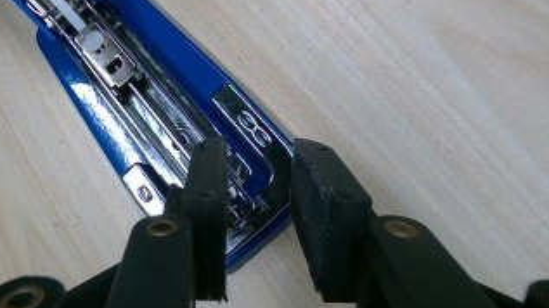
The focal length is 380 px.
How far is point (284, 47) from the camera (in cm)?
14.9
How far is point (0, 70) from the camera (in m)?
0.178
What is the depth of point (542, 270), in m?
0.116
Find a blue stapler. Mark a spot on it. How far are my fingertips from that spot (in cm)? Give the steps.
Where the fingertips would meet: pixel (257, 175), depth ≈ 11.2 cm
Blue stapler: pixel (158, 99), depth ≈ 13.8 cm
Forward = object depth - fingertip depth = 13.8 - 11.2 = 2.6 cm
Right of the fingertips ≈ -3.4 cm
Down from the fingertips ≈ -2.6 cm
Total distance = √(forward² + right² + down²) = √(2.6² + (-3.4)² + (-2.6)²) = 5.0 cm
